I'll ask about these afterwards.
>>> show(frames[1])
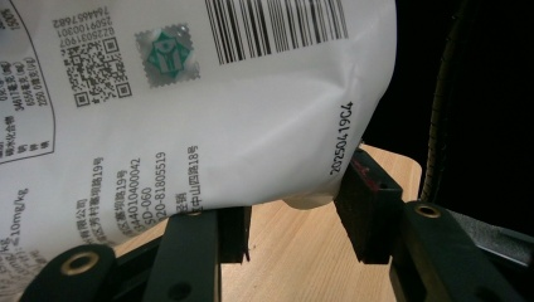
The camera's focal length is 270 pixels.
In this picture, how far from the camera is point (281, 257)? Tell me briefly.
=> The scene depth at point (281, 257) is 221 millimeters.
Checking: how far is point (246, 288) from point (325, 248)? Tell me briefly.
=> The distance separating point (246, 288) and point (325, 248) is roughly 75 millimeters.
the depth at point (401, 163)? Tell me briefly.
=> Measured from the camera, point (401, 163) is 349 millimeters away.
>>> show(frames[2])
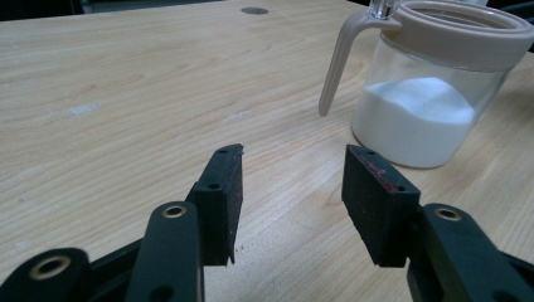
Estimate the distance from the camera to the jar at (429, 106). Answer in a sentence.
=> As far as I can tell, the jar at (429, 106) is 166 millimeters from the camera.
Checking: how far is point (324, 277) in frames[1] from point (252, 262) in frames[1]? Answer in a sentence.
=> The 3D distance between point (324, 277) in frames[1] and point (252, 262) in frames[1] comes to 56 millimeters.
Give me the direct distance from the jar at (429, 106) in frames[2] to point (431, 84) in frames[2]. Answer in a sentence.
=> A string stretched from the jar at (429, 106) in frames[2] to point (431, 84) in frames[2] would measure 14 millimeters.
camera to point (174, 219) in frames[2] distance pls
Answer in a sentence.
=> The photo places point (174, 219) in frames[2] at a depth of 66 millimeters.
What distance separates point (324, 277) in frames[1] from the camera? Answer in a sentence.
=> Point (324, 277) in frames[1] has a depth from the camera of 207 millimeters.
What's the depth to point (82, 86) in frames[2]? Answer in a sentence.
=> Point (82, 86) in frames[2] appears at a camera distance of 248 millimeters.
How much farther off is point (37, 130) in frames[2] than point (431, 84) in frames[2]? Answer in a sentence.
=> The distance from the camera to point (37, 130) in frames[2] exceeds that to point (431, 84) in frames[2] by 39 millimeters.
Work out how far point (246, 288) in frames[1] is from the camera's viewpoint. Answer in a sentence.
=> The camera sees point (246, 288) in frames[1] at a depth of 196 millimeters.
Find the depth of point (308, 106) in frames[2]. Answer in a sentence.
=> From where the picture was taken, point (308, 106) in frames[2] is about 249 millimeters away.
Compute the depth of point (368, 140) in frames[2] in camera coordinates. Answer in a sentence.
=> Relative to the camera, point (368, 140) in frames[2] sits at a depth of 203 millimeters.
